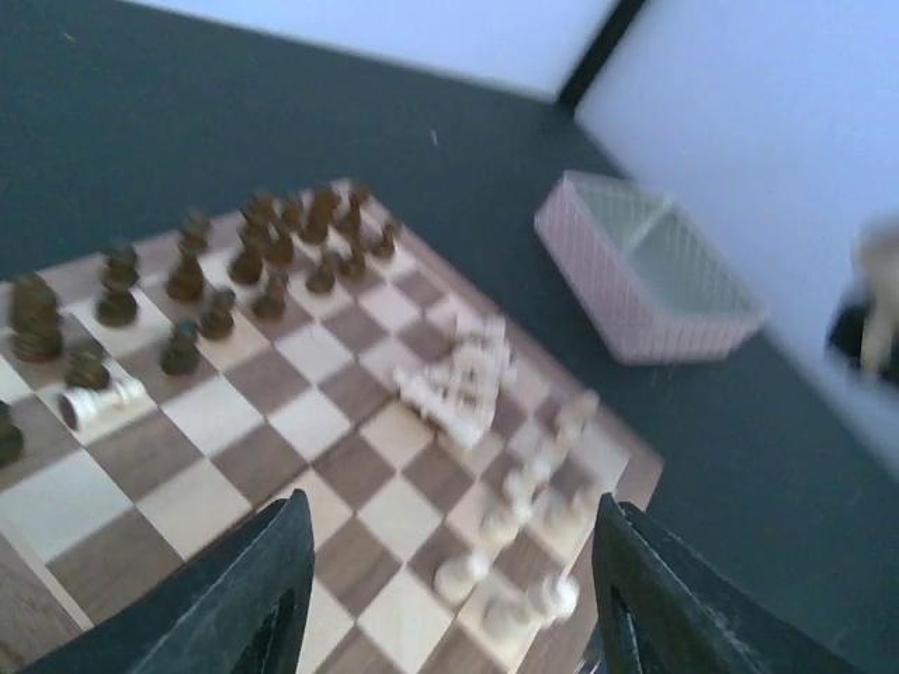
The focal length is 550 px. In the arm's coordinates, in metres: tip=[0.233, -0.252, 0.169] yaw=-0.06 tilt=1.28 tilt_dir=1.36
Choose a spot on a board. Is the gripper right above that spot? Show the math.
Board: pixel (288, 406)
Spot straight below the gripper: below the image
Offset right in the image ≈ -0.020 m
Offset up in the image ≈ 0.113 m
Image right, in the arm's axes = (cos(yaw), sin(yaw)) = (cos(-0.06), sin(-0.06)) = (0.998, -0.060)
Image up, in the arm's axes = (-sin(yaw), cos(yaw)) = (0.060, 0.998)
Move = offset right × image right + offset up × image up = -0.020 × (0.998, -0.060) + 0.113 × (0.060, 0.998) = (-0.013, 0.114) m
New position = tip + move = (0.233, -0.252) + (-0.013, 0.114) = (0.220, -0.138) m
Distance to move = √((-0.013)² + 0.114²) = 0.115 m
Lined up (within 0.02 m)? 0.115 ≥ 0.02, so no
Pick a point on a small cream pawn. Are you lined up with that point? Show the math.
Small cream pawn: pixel (457, 576)
Spot straight below the gripper: below the image
Offset right in the image ≈ 0.062 m
Offset up in the image ≈ 0.048 m
Image right, in the arm's axes = (cos(yaw), sin(yaw)) = (cos(-0.06), sin(-0.06)) = (0.998, -0.060)
Image up, in the arm's axes = (-sin(yaw), cos(yaw)) = (0.060, 0.998)
Move = offset right × image right + offset up × image up = 0.062 × (0.998, -0.060) + 0.048 × (0.060, 0.998) = (0.065, 0.044) m
New position = tip + move = (0.233, -0.252) + (0.065, 0.044) = (0.298, -0.208) m
Distance to move = √(0.065² + 0.044²) = 0.078 m
Lined up (within 0.02 m)? 0.078 ≥ 0.02, so no
